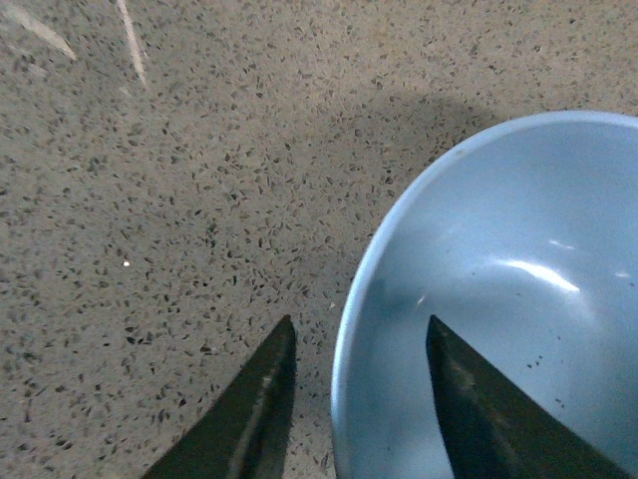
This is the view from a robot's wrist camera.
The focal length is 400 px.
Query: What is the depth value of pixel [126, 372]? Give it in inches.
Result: 4.6 in
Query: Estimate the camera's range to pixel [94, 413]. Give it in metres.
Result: 0.113 m
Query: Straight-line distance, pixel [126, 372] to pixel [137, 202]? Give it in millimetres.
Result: 53 mm
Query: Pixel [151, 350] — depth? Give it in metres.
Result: 0.119 m
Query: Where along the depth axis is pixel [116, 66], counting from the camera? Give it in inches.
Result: 5.4 in
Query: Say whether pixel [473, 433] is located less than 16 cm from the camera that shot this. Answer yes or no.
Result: yes
